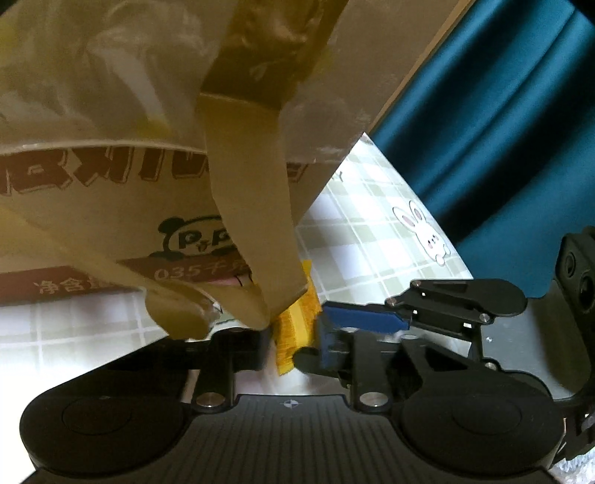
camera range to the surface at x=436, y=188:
458 millimeters.
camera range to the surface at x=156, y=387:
61 millimeters.
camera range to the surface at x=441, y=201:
450 millimeters.
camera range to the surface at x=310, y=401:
60 millimeters.
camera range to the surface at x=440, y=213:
458 millimeters.
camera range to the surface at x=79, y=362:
115 millimeters.
